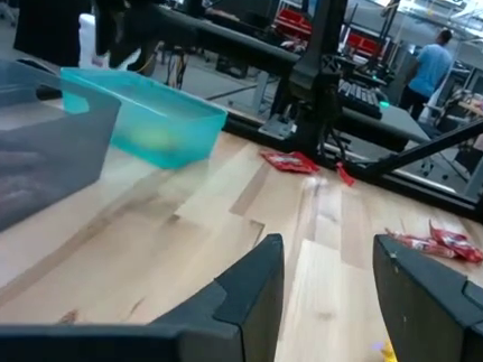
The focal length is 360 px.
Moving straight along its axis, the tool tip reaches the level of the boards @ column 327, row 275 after 7.9 in.
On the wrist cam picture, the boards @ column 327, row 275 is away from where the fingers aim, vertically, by 5.6 in down.
